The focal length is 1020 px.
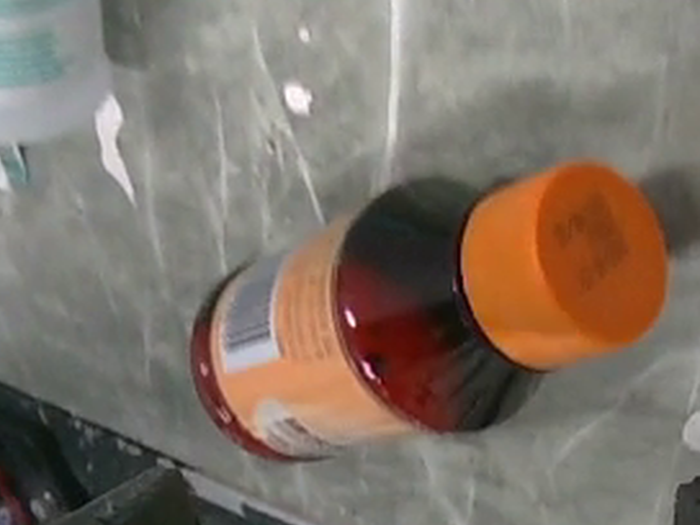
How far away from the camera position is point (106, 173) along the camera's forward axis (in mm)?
292

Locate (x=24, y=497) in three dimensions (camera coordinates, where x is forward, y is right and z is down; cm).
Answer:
(47.3, -14.8, 10.8)

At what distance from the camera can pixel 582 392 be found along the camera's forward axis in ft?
0.638

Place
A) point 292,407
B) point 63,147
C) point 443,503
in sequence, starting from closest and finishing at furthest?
point 292,407
point 443,503
point 63,147

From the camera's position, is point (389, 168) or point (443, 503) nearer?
point (389, 168)

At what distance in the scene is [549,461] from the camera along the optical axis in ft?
0.696

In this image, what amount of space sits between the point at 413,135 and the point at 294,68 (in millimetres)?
32

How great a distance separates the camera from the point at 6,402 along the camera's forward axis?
45.5 cm

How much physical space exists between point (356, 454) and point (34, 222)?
14.2 centimetres

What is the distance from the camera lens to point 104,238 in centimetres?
31.4

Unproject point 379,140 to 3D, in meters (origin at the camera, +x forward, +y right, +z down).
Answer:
(0.204, 0.006, -0.024)

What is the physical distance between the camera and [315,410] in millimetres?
182

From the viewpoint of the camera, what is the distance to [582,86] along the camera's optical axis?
16.2 centimetres

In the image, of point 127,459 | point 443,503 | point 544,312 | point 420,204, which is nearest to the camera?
point 544,312

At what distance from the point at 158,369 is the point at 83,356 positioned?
0.052 metres

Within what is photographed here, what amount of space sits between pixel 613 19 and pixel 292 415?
0.090 meters

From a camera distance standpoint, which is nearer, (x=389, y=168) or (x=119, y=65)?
(x=389, y=168)

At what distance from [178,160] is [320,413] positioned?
0.335ft

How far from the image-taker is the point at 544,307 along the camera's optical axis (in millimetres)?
138

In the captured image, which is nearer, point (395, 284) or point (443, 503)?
point (395, 284)

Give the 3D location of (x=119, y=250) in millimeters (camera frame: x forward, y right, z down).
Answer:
(312, -67, -3)

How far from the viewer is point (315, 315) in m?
0.171

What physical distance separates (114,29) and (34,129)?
0.110 feet
